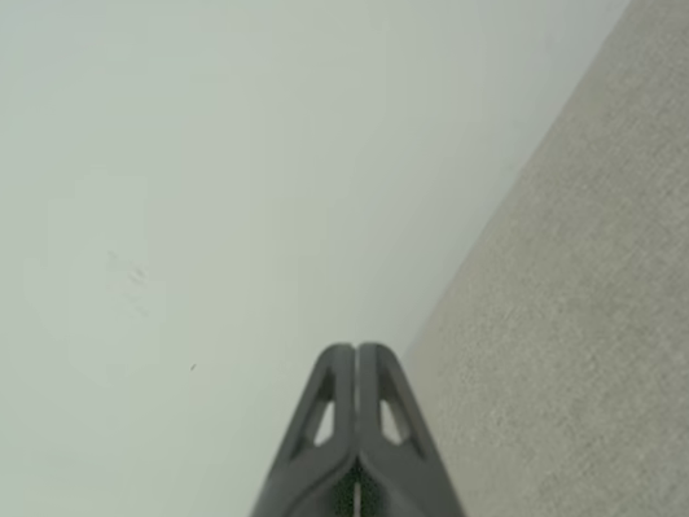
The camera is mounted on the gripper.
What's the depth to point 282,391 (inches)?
30.1
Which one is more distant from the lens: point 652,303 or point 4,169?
point 4,169
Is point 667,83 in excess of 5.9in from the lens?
Yes.
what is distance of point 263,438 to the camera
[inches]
31.8
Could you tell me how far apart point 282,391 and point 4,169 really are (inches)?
15.1
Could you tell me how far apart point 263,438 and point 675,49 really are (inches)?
26.1
